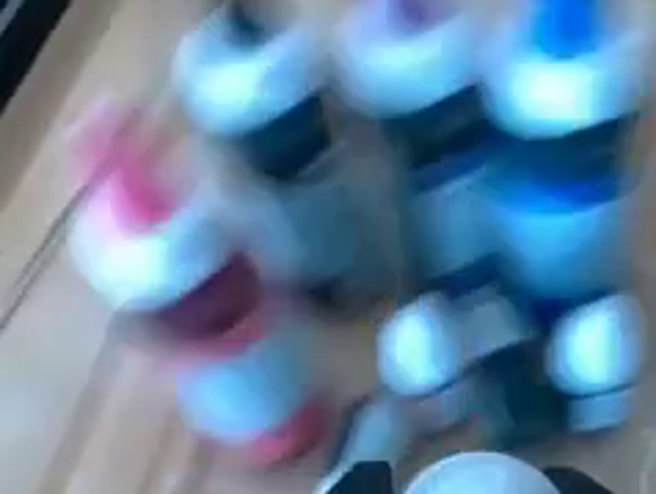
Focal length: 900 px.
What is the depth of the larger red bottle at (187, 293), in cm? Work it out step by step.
Real span ≈ 2.8 cm
Endpoints: (141, 327), (244, 253)
Apparent span = √((244 - 141)² + (327 - 253)²) = 127 px
Depth = focal length · real span / apparent span = 900 · 2.8 / 127 = 19.8 cm
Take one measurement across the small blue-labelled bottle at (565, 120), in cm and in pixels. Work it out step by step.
Real span ≈ 3.4 cm
Endpoints: (494, 120), (638, 120)
Apparent span = 638 - 494 = 144 px
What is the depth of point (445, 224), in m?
0.232
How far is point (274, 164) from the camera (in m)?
0.217
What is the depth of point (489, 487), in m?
0.082
